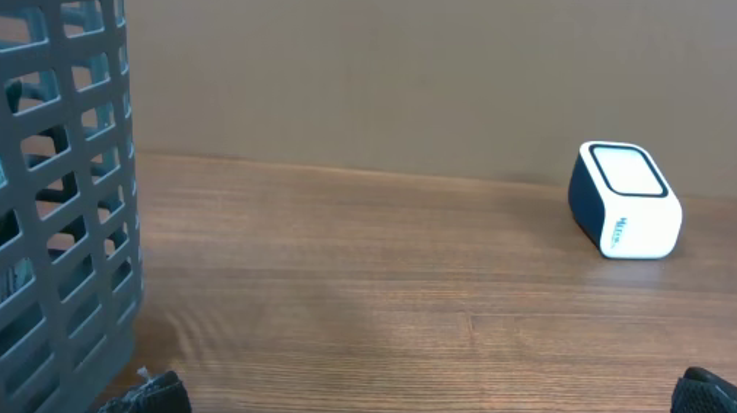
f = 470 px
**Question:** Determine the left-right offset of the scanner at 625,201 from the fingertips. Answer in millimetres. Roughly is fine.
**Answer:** right: 193

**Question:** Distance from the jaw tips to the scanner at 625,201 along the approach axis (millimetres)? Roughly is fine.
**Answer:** 370

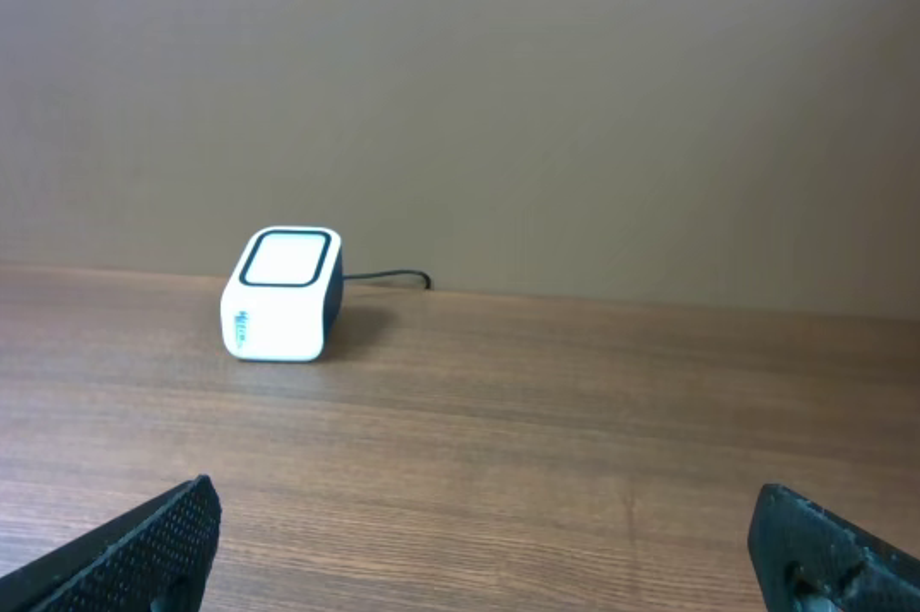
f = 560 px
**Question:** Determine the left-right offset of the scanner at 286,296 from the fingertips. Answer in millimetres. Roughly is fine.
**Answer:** left: 173

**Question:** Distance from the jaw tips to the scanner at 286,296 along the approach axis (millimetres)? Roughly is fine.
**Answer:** 364

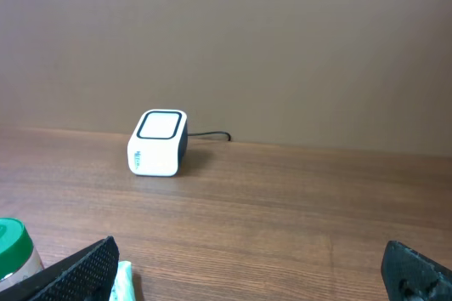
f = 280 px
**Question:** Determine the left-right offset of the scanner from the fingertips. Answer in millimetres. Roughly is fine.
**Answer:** left: 162

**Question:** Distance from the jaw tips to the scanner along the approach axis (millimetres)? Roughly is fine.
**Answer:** 370

